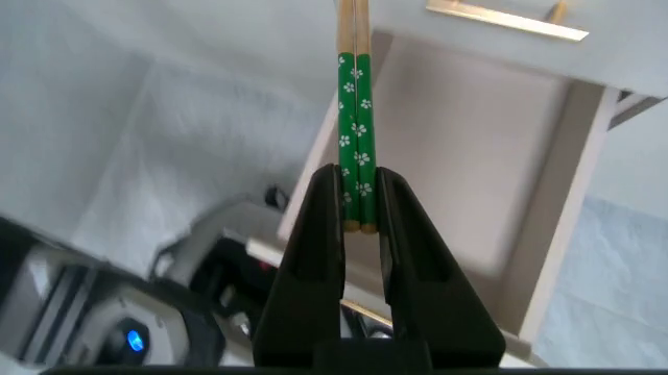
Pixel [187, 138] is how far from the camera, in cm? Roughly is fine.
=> 113 centimeters
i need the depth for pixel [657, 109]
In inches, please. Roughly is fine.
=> 13 inches
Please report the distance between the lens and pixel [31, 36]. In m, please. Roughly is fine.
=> 0.84 meters
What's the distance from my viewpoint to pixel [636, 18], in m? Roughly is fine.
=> 0.25 meters
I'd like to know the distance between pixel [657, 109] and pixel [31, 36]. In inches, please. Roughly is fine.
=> 48 inches
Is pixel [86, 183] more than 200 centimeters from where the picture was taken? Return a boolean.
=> false
